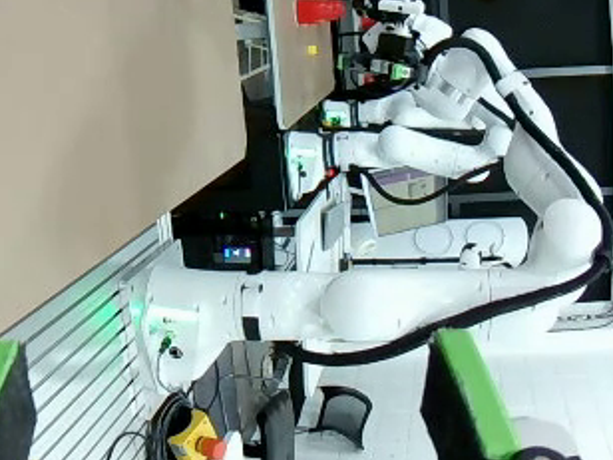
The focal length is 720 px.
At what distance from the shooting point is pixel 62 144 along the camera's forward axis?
63.0cm

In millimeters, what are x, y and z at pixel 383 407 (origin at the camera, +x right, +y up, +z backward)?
(420, -954, -3808)

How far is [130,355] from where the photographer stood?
1069 mm

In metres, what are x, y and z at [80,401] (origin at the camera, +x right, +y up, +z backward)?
(-0.296, -0.234, -0.917)

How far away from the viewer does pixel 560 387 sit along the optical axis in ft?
12.018

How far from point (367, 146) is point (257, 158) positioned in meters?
0.350

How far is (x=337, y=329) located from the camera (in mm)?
1060

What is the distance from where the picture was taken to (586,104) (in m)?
3.799

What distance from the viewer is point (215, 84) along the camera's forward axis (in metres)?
1.105

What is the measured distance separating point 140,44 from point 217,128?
30.0cm

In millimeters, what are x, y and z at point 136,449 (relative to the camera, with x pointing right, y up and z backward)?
(-259, -348, -1078)

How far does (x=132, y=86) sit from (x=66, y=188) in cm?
19.5

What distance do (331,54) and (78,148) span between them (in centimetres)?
221.4

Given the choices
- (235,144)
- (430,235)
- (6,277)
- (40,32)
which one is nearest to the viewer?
(6,277)

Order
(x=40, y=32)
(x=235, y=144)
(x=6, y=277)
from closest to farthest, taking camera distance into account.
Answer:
(x=6, y=277) → (x=40, y=32) → (x=235, y=144)

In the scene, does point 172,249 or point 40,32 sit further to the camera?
point 172,249

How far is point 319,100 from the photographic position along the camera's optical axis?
264.7cm

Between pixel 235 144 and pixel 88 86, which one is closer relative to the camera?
pixel 88 86

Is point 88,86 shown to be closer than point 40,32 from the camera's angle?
No

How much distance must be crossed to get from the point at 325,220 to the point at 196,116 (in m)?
1.666

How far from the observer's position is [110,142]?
0.729m

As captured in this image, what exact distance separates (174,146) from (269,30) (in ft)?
3.492

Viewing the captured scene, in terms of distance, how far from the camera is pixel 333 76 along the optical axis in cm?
276.8
